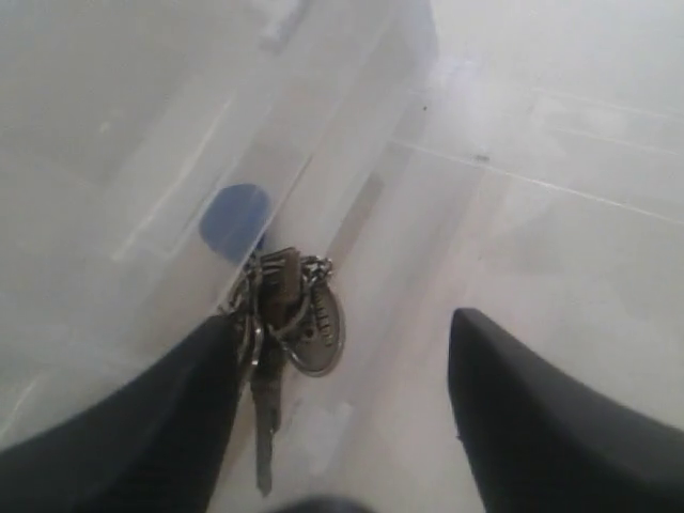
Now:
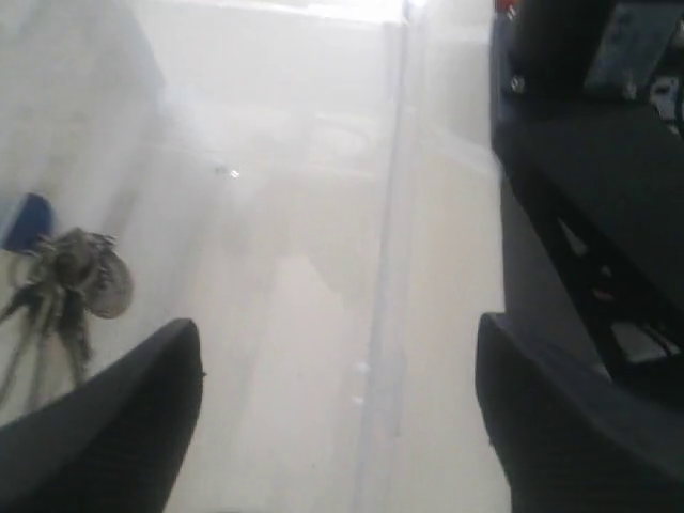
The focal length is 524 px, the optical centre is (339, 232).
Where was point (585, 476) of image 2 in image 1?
on the gripper
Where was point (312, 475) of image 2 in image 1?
out of view
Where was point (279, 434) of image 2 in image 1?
out of view
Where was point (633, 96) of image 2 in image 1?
out of view
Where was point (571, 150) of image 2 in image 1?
out of view
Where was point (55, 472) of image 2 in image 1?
on the gripper
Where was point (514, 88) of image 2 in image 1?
out of view
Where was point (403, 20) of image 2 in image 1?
out of view
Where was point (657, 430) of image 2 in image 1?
on the gripper
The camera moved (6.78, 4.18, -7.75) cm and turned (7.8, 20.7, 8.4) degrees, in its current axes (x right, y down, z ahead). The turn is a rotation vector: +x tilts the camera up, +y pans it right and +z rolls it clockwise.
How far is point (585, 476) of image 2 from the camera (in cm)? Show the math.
Same point in image 1: it moves with the camera, so can't triangulate
Depth ≈ 7.2 cm
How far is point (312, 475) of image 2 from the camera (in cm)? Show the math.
Same point in image 1: out of view, so can't triangulate
Depth ≈ 27.4 cm
